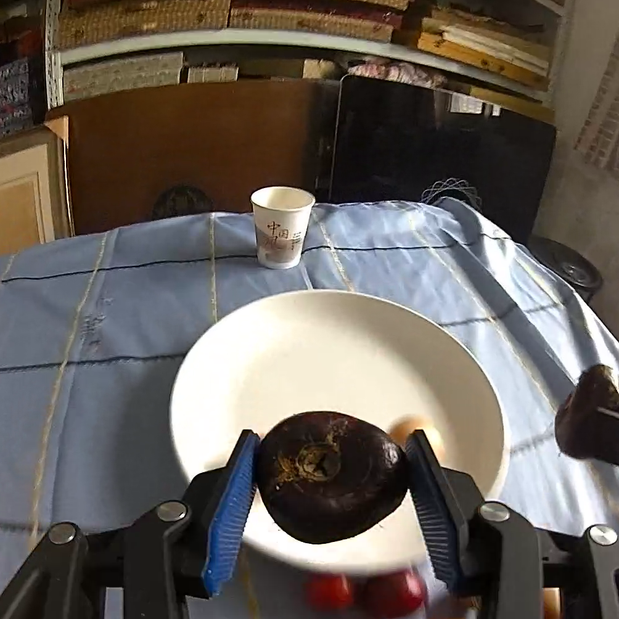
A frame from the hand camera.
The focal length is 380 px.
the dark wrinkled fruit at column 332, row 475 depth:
10.7 cm.
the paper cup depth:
42.0 cm.
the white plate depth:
35.1 cm.
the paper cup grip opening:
5.9 cm.
